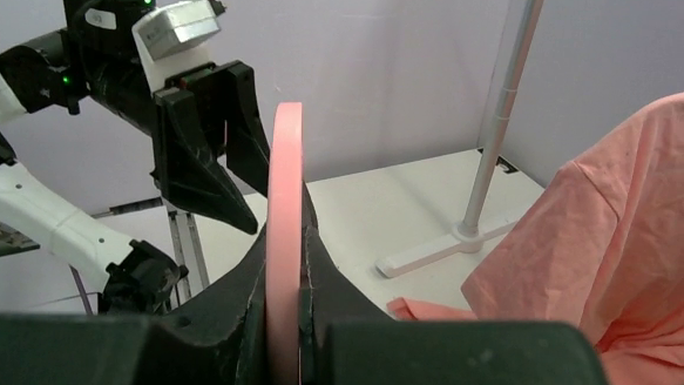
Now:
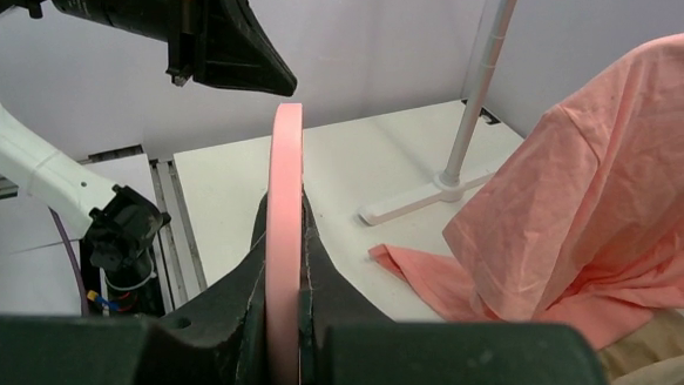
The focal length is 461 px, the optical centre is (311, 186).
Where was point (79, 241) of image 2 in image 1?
[97, 294]
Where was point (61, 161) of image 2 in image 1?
[80, 219]
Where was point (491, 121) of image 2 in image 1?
[508, 170]
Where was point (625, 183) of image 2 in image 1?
[649, 238]
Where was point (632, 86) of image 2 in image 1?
[647, 142]
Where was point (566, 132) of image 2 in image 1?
[582, 188]
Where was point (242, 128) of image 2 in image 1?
hidden
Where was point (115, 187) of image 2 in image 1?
[132, 242]
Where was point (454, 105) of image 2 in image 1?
[470, 154]
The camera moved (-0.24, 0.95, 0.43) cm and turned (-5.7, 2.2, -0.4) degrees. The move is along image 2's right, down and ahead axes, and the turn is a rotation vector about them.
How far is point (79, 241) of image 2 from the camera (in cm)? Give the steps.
Match in image 1: (97, 294)
Lens distortion: small
With the camera's turn undone = (97, 294) rotated by (5.7, -2.2, 0.4) degrees = (79, 247)
Parallax in y = 247 − 241 = 6 px, too small to triangulate
Depth by eye ≈ 71.0 cm
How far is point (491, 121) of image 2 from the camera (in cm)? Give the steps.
Match in image 1: (508, 170)
Lens distortion: small
With the camera's turn undone = (508, 170) rotated by (5.7, -2.2, 0.4) degrees = (489, 126)
Parallax in y = 126 − 121 = 5 px, too small to triangulate
Depth by eye ≈ 100.9 cm
